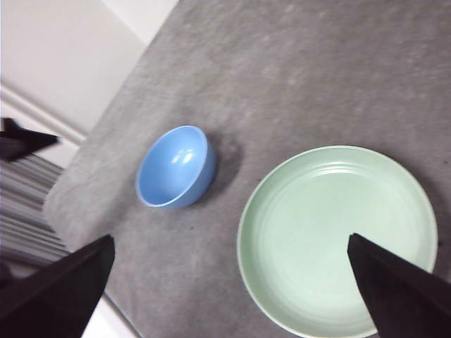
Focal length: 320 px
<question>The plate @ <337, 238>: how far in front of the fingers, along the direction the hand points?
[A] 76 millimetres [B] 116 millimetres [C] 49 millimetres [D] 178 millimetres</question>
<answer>D</answer>
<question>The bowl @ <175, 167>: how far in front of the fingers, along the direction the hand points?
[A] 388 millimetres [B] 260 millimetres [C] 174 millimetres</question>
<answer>A</answer>
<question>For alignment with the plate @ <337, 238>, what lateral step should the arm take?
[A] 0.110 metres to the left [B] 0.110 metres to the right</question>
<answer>B</answer>
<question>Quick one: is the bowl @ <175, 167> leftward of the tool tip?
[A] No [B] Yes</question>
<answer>B</answer>
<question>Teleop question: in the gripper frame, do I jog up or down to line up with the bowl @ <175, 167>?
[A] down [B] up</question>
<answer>A</answer>
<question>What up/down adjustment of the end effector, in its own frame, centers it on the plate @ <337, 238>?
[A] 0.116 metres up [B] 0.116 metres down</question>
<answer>B</answer>
